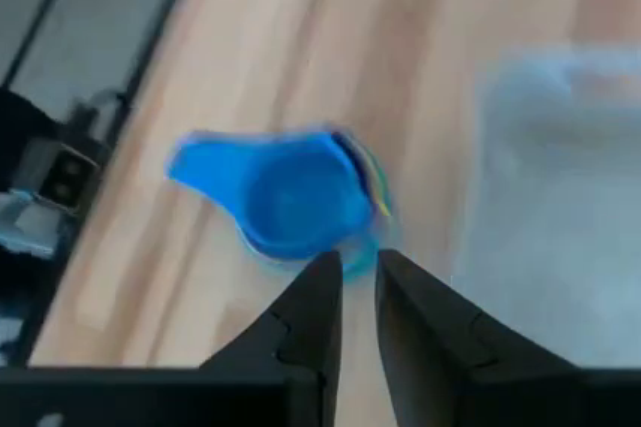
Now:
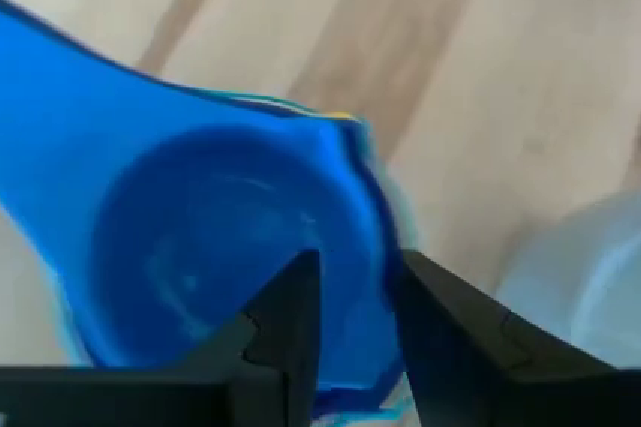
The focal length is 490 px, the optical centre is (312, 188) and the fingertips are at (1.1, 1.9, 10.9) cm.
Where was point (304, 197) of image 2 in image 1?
[329, 170]
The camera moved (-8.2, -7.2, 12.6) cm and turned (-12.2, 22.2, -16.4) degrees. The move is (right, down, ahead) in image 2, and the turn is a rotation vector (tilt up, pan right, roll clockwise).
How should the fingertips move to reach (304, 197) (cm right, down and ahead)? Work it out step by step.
Same point in image 1: (329, 170)
Lens distortion: small
Without the rotation = (329, 170) rotated by (12.2, -22.2, 16.4) degrees = (152, 36)
Shift in y = 36 − 197 = -161 px
Pixels from centre = 36 − 188 = -152 px
Depth = (focal length × move down − pixels from centre × move ahead) / shift = (490 × (-7.2) − (-152) × 12.6) / (-161) = (-3528 − (-1915.2)) / (-161) = -1612.8 / (-161) = 10.0 cm
Right of the camera = (x − centre x) × depth / focal length = (304 − 312) × 10.0 / 490 = -0.2 cm
Down from the camera = (y − centre y) × depth / focal length = (197 − 188) × 10.0 / 490 = 0.2 cm
Offset = (right, down, depth) − fingertips = (-0.2, 0.2, 10.0) − (1.1, 1.9, 10.9) = (-1.3, -1.7, -0.9) cm
Would closing now pinch that exact spot? no
